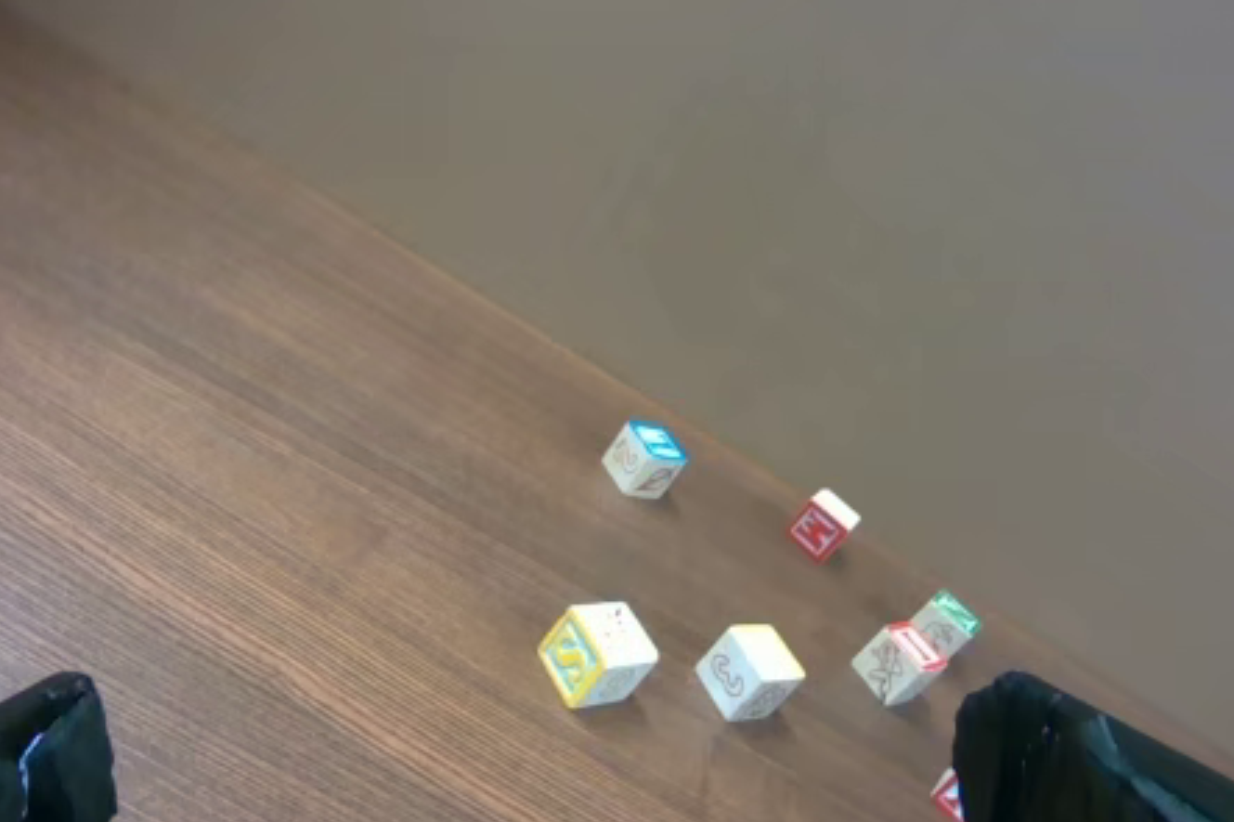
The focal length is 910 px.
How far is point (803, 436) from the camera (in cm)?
62.1
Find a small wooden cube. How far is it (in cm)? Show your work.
Location: (753, 672)
Endpoints: (717, 705), (782, 640)
Span in the image = sqrt((782 - 717)**2 + (705 - 640)**2) = 92 px
Real span ~ 4.0 cm
Depth = focal length * real span / span in the image = 910 * 4.0 / 92 = 39.6 cm
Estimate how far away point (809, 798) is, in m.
0.377
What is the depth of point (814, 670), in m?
0.459
